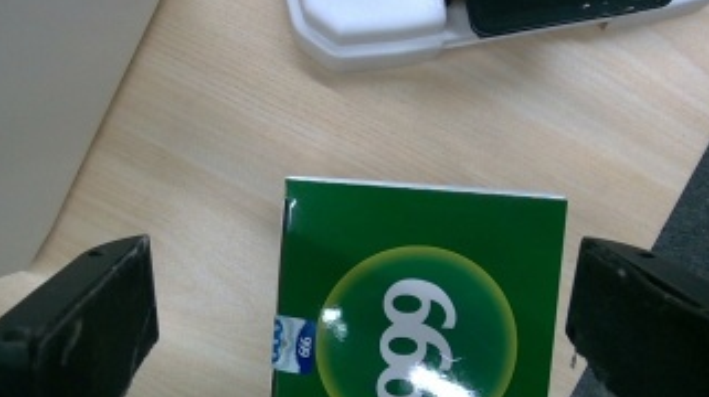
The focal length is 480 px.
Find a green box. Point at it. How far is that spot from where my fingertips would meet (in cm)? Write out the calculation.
Where the fingertips would meet: pixel (357, 252), depth ≈ 11.2 cm
Green box: pixel (418, 279), depth ≈ 12.8 cm
Forward = object depth − fingertip depth = 12.8 − 11.2 = 1.6 cm
Right of the fingertips ≈ 1.8 cm
Down from the fingertips ≈ 0.8 cm
Straight-line distance = √(forward² + right² + down²) = √(1.6² + 1.8² + 0.8²) = 2.5 cm
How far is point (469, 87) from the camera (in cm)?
20.2
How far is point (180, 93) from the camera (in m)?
0.205
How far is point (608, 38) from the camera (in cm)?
19.9
